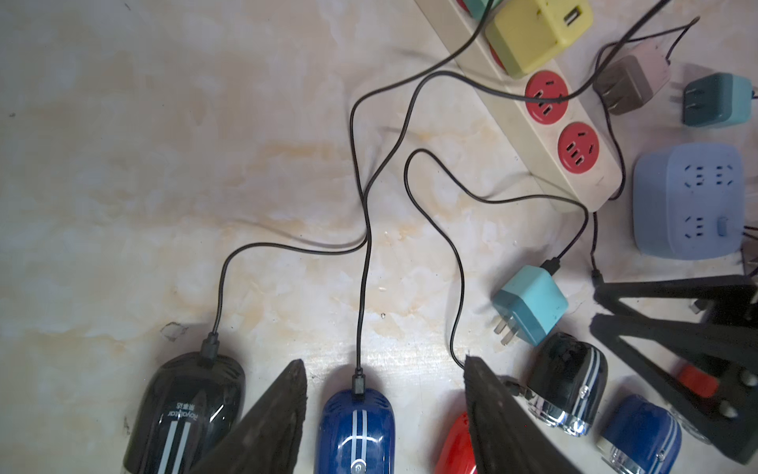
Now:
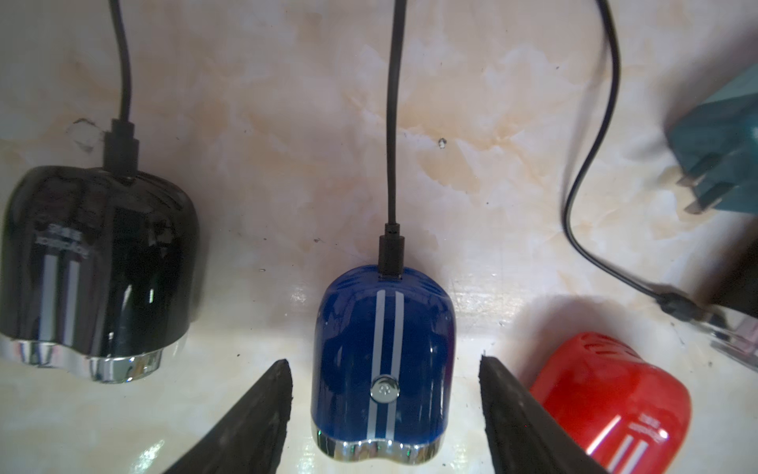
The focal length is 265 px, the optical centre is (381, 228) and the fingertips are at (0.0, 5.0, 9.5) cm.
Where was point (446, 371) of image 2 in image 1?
[391, 451]
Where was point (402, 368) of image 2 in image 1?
[367, 454]
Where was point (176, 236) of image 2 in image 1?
[237, 390]
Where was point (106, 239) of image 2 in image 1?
[205, 405]
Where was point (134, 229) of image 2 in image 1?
[219, 395]
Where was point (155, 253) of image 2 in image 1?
[227, 406]
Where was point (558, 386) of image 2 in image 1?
[452, 450]
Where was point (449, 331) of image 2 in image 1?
[391, 426]
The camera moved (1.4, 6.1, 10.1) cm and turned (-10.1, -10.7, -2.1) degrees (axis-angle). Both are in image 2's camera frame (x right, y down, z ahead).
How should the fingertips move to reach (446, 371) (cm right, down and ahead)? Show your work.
In image 1: (391, 451)
Lens distortion: small, but non-square pixels can throw off triangulation
Depth ≈ 9.9 cm
Right of the camera ≈ 2.4 cm
Down from the camera ≈ 5.0 cm
From the fingertips = (right, down, depth) - fingertips = (2.4, 5.0, 9.9) - (0.0, 5.0, 9.5) = (2.4, 0.0, 0.4) cm
Between the fingers? maybe
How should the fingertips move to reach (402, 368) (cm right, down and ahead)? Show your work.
In image 1: (367, 454)
Lens distortion: small, but non-square pixels can throw off triangulation
Depth ≈ 9.3 cm
Right of the camera ≈ 0.7 cm
Down from the camera ≈ 4.6 cm
From the fingertips = (right, down, depth) - fingertips = (0.7, 4.6, 9.3) - (0.0, 5.0, 9.5) = (0.7, -0.4, -0.2) cm
Between the fingers? yes
